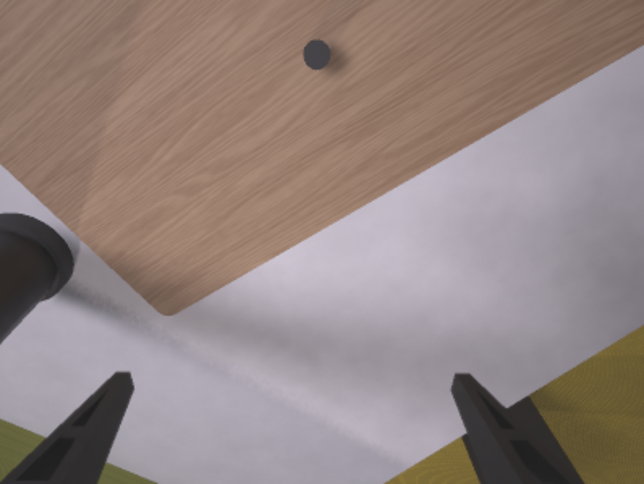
Which is nearer to the camera, would you say: the point at column 440, row 183 or the cap near column 316, row 54?
(1) the point at column 440, row 183
(2) the cap near column 316, row 54
2
How far are the point at column 440, row 70 and the cap near column 316, row 54 from each other?
(1) 7 cm
(2) 5 cm
(3) 3 cm
(4) 10 cm
4
What's the distance from my viewpoint to the point at column 630, row 177?
(1) 34 cm
(2) 108 cm
(3) 61 cm
1
What distance is there between the point at column 49, row 358 and the point at column 424, row 193?
(1) 45 cm
(2) 29 cm
1
how far away is the point at column 379, row 183 from the camera in this shot
(1) 16 cm
(2) 33 cm
2
Looking at this photo, is the point at column 374, row 408 or the point at column 440, row 70 farther from where the picture was taken?
(1) the point at column 374, row 408
(2) the point at column 440, row 70
1
